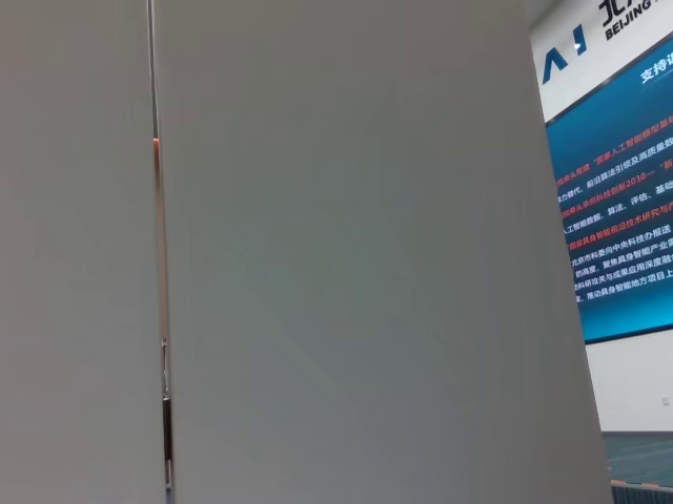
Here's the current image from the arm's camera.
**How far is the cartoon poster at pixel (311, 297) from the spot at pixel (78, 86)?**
Not in the image

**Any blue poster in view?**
Yes

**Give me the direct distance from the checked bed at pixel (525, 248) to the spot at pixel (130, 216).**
Checked bed not found

